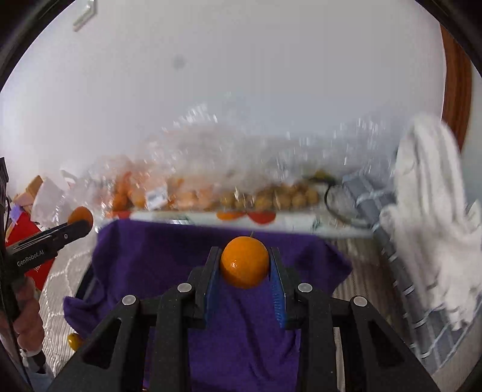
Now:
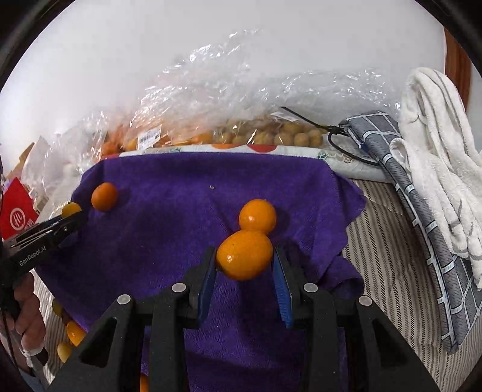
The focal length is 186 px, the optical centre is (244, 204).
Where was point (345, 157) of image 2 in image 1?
[338, 223]
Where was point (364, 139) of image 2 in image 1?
[357, 203]
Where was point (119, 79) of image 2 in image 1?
[120, 128]
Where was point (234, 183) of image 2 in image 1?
hidden
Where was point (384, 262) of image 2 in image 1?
hidden
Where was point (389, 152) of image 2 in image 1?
[378, 221]
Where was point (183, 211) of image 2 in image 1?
hidden
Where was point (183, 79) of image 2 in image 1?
[183, 137]
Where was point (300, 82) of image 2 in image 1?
[297, 151]
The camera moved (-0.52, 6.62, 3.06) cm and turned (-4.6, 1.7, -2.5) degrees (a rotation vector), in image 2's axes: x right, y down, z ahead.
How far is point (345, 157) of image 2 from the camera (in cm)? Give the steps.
Same point in image 1: (338, 223)
Lens distortion: too large to triangulate
Depth ≈ 19.1 cm
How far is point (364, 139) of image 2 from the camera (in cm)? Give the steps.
Same point in image 1: (357, 203)
Lens distortion: too large to triangulate
Depth ≈ 17.9 cm
